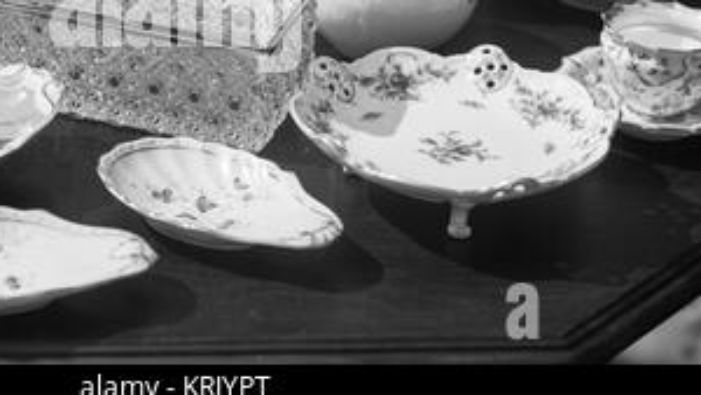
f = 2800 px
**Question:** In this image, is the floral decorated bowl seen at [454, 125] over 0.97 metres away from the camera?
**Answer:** yep

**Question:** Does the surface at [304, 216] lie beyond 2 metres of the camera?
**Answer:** nope

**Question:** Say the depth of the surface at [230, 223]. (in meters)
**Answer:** 1.37

